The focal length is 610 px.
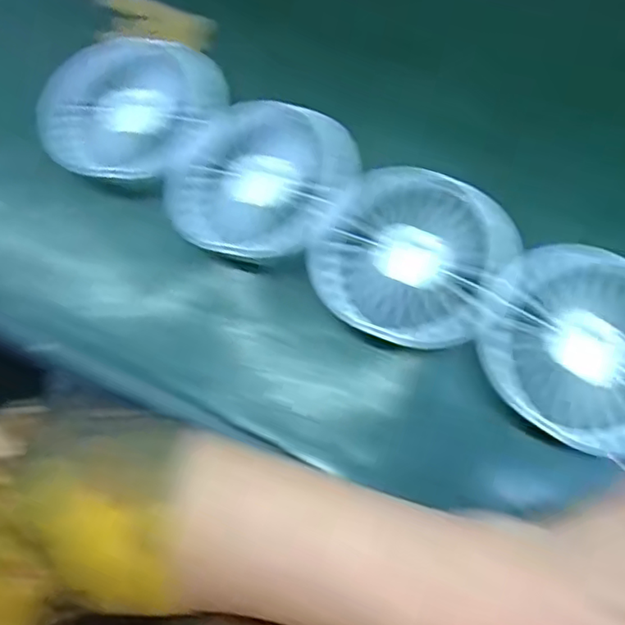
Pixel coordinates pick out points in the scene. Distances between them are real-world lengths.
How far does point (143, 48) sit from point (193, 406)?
0.681 feet

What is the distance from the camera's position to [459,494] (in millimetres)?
273

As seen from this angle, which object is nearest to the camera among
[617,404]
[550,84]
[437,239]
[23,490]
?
[23,490]

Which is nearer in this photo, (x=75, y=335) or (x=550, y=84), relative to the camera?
(x=75, y=335)

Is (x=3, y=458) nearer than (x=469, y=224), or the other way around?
(x=3, y=458)

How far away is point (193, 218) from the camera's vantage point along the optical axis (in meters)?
0.317

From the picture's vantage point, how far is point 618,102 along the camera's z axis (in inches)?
15.46

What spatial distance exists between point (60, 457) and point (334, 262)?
0.151m

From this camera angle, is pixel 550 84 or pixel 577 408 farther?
pixel 550 84

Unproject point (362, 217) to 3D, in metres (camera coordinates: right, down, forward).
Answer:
(0.025, -0.048, 0.305)

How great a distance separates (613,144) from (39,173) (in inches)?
13.83

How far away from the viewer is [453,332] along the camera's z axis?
281 mm

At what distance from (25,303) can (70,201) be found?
6.0 cm

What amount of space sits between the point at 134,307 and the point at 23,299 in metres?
0.061

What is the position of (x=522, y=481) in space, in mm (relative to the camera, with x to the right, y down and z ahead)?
(94, 75, 270)

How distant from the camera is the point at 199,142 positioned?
32.8 cm

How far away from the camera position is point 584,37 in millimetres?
398

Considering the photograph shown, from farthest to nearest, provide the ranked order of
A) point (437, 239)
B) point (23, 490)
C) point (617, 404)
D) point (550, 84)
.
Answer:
point (550, 84), point (437, 239), point (617, 404), point (23, 490)

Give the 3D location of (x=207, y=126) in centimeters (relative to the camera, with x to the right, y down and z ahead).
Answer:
(-5.7, -10.1, 33.0)

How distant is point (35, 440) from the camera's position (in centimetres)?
22.3

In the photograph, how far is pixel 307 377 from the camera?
0.965ft

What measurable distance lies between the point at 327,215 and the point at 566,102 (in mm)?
210

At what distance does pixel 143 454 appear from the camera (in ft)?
0.746
